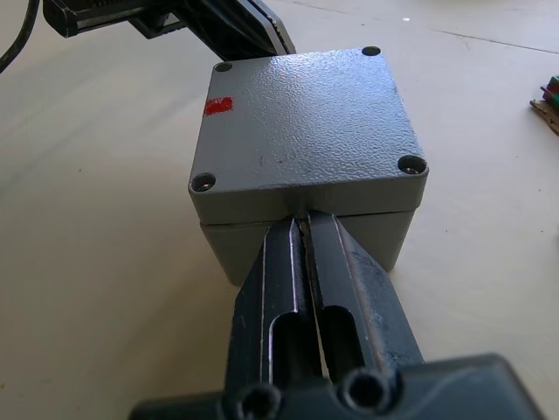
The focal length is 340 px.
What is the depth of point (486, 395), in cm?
4.6
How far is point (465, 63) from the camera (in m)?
0.222
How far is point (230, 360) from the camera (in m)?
0.066
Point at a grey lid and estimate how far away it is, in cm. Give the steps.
Pixel: (315, 133)
Endpoints: (198, 146), (411, 127)
Apparent size = √((411 - 198)² + (146 - 127)²) = 214 px
Physical size ≈ 6.7 cm
Distance from the camera = focal length · physical size / apparent size = 340 · 6.7 / 214 = 10.6 cm
